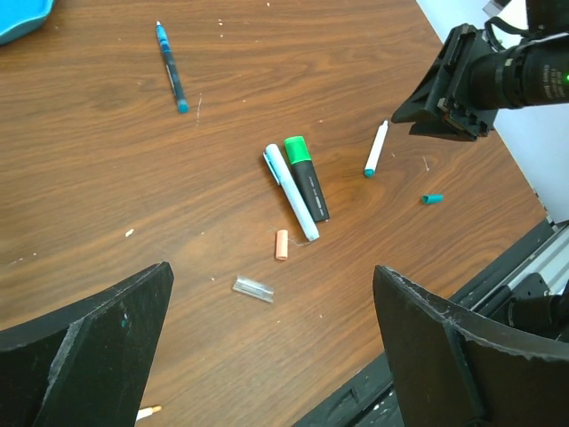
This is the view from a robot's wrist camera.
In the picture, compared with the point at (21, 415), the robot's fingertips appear higher.
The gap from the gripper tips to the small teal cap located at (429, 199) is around 397 mm.
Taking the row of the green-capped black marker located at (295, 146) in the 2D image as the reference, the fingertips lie below it.
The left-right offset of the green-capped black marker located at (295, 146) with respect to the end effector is 16 mm to the right.
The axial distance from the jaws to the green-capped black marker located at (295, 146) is 252 mm.
